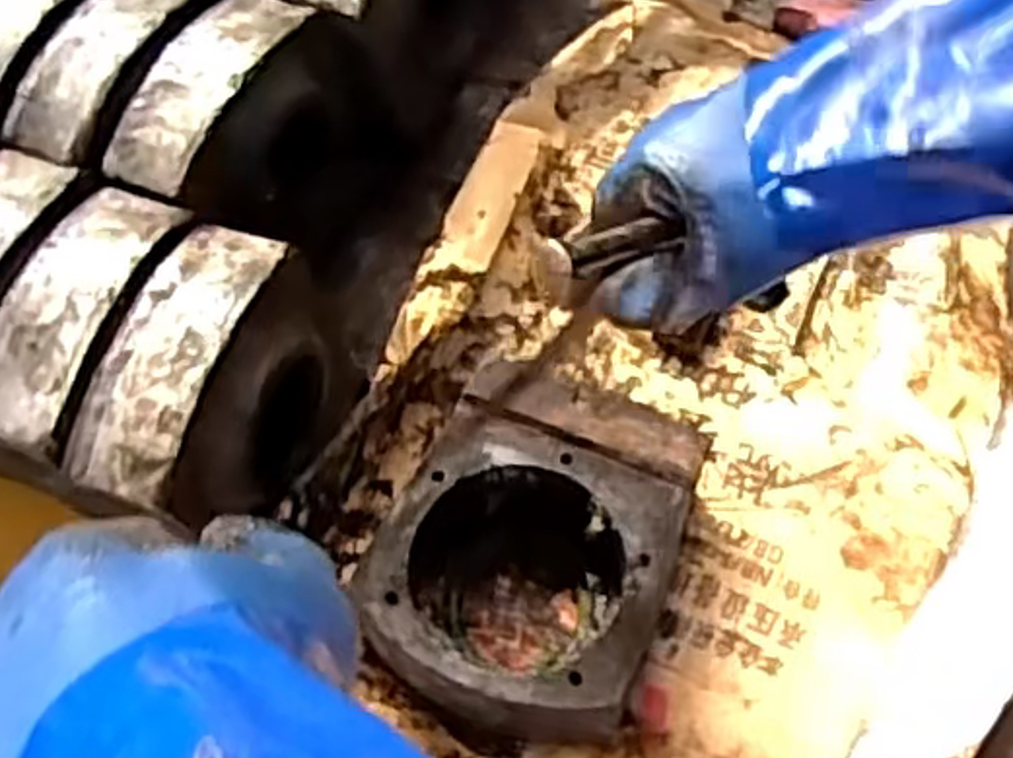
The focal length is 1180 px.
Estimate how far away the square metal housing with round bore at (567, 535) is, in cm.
67.1
